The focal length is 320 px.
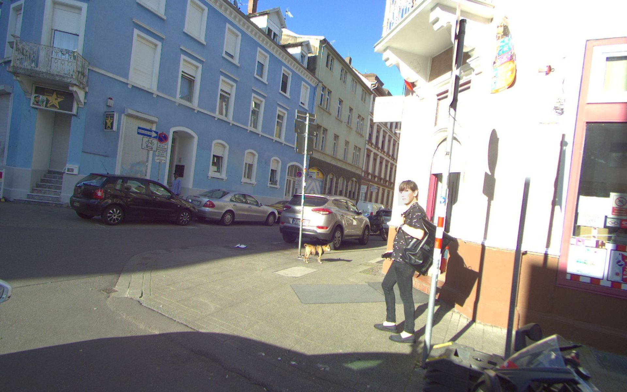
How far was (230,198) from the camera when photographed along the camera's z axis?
13.5 metres

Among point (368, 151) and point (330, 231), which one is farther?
point (368, 151)

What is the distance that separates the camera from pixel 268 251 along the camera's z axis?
27.6 feet

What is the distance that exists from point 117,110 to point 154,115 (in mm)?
1624

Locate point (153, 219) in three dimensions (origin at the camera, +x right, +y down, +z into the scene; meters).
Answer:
(-5.23, 0.46, 10.48)

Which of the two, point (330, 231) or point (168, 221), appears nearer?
point (330, 231)

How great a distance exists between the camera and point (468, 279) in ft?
15.4

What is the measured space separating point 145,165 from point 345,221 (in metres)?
9.73

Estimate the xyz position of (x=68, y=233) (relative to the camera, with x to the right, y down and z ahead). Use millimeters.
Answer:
(-5841, 641, 7627)

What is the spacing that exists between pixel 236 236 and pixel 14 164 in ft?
28.8

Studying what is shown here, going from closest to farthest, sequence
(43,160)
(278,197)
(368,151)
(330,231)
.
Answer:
(330,231)
(43,160)
(278,197)
(368,151)

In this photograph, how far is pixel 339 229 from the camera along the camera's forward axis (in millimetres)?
9890

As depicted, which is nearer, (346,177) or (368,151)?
(346,177)

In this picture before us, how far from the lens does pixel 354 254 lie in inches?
369

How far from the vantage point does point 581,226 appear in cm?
407

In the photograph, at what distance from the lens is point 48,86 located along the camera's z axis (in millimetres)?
11733

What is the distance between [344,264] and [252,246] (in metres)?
2.89

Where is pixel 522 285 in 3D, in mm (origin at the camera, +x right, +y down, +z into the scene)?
(2730, 1016, 4248)

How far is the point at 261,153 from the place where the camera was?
70.3 ft

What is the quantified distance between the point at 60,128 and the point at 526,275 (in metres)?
16.1

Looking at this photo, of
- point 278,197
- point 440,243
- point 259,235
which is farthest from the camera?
point 278,197

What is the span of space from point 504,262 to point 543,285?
1.69 feet

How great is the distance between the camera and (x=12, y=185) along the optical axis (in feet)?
38.2
